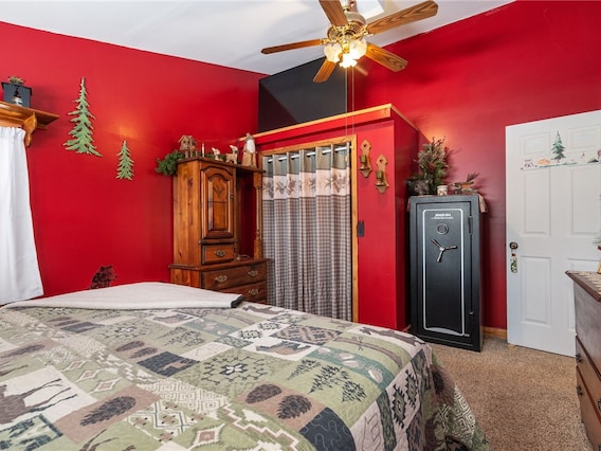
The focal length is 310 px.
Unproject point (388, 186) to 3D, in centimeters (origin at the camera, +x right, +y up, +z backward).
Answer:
(85, 37, -298)

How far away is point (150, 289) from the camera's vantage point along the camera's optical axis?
1787 mm

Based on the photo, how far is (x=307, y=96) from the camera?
377cm

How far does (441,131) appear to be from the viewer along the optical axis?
11.1 ft

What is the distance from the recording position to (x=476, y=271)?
278 centimetres

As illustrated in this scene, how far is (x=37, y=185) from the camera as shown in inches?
87.2

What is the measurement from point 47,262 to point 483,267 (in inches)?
150

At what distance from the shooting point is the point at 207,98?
11.0 feet

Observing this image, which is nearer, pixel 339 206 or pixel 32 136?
pixel 32 136

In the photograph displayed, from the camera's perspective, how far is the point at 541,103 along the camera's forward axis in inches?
115

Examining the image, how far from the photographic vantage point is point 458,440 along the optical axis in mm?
1267

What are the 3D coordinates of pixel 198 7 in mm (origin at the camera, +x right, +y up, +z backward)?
(-839, 1783, -2507)

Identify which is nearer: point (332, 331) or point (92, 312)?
point (332, 331)

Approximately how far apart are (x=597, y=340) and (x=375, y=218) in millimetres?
1884

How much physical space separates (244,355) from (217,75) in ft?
11.0

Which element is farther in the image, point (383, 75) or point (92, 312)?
point (383, 75)

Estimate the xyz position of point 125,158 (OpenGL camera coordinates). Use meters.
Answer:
(-1.54, 0.59, -2.67)

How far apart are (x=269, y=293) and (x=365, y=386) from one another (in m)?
2.86

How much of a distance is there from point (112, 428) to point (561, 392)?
8.92 feet

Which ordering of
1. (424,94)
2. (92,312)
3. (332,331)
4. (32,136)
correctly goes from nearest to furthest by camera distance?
(332,331), (92,312), (32,136), (424,94)

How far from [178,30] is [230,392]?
304cm

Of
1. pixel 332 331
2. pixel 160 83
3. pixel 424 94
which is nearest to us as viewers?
pixel 332 331

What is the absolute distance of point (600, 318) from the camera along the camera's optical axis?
49.8 inches
